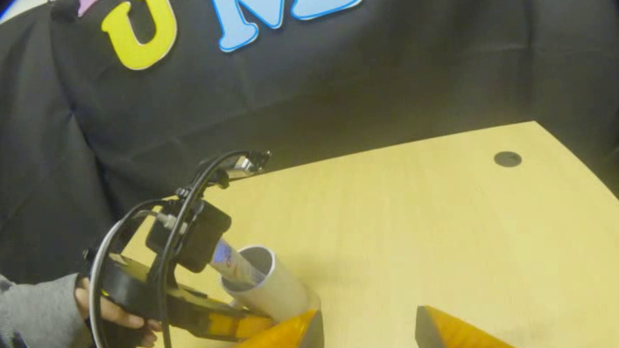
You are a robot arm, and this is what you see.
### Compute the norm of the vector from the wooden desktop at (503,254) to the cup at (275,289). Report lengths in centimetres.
Best guess: 29.1cm.

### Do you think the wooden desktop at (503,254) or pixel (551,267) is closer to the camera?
I'd say pixel (551,267).

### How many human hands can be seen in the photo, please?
One human hand can be seen.

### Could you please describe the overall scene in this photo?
A light wood-coloured table stands in front of a black cloth backdrop decorated with colourful letters. On the left, a hand in a grey sleeve holds a black and yellow device with cables, next to a pale cylindrical container with something inside it. Two orange and black gripper fingers reach in from the bottom edge.

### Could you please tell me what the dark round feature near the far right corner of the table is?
It looks like a dark round hole or cover set into the tabletop.

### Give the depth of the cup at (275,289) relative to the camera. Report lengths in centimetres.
28.5cm, roughly.

